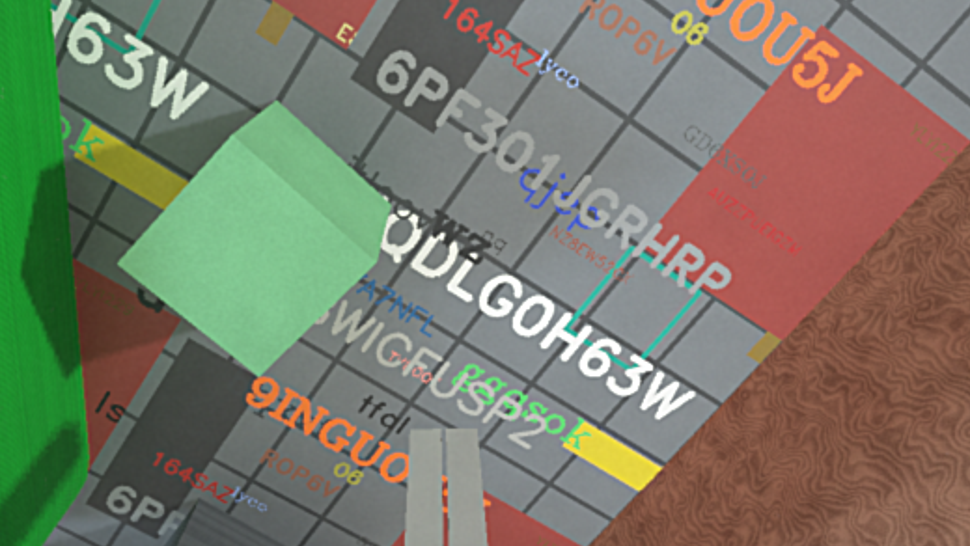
The separation between the fingertips and point (767,280) measures 12 centimeters.
Taken left-right from the claw, the cube at pixel (262,239) is located 4 centimeters left.
The gripper is lined up with point (92,79) once it moves 10 centimeters left and 7 centimeters up.
